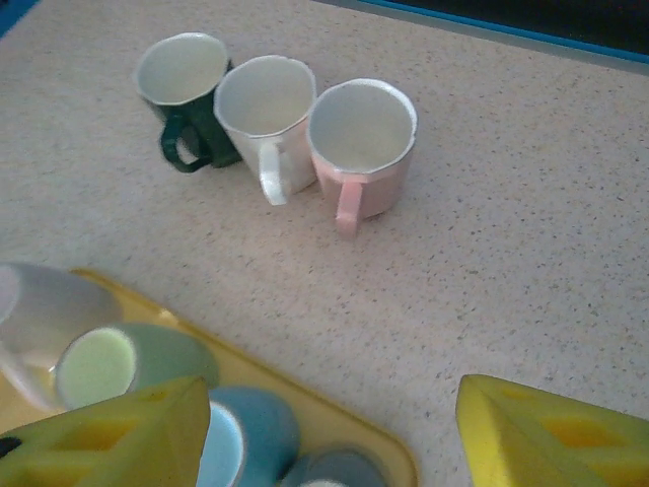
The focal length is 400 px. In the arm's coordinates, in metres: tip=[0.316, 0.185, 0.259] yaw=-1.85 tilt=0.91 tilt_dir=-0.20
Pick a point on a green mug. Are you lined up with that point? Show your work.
Green mug: at (178, 71)
Where the gripper would land if it went straight down: (360, 423)
Offset right in the image ~ -0.150 m
Offset up in the image ~ 0.291 m
Image right, in the arm's axes = (cos(yaw), sin(yaw)) = (cos(-1.85), sin(-1.85)) = (-0.276, -0.961)
Image up, in the arm's axes = (-sin(yaw), cos(yaw)) = (0.961, -0.276)
Move = offset right * image right + offset up * image up = -0.150 * (-0.276, -0.961) + 0.291 * (0.961, -0.276) = (0.321, 0.064) m
Target = tip + move = (0.316, 0.185) + (0.321, 0.064) = (0.637, 0.249) m
Length of the move = sqrt(0.321**2 + 0.064**2) = 0.327 m
Lined up (within 0.02 m)? 0.327 >= 0.02, so no
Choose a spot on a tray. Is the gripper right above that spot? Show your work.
Tray: at (328, 423)
Where the gripper would land if it went straight down: (360, 423)
Offset right in the image ~ -0.026 m
Offset up in the image ~ 0.000 m
Image right, in the arm's axes = (cos(yaw), sin(yaw)) = (cos(-1.85), sin(-1.85)) = (-0.276, -0.961)
Image up, in the arm's axes = (-sin(yaw), cos(yaw)) = (0.961, -0.276)
Move = offset right * image right + offset up * image up = -0.026 * (-0.276, -0.961) + 0.000 * (0.961, -0.276) = (0.007, 0.025) m
Target = tip + move = (0.316, 0.185) + (0.007, 0.025) = (0.323, 0.210) m
Length of the move = sqrt(0.007**2 + 0.025**2) = 0.026 m
Lined up (within 0.02 m)? 0.026 >= 0.02, so no
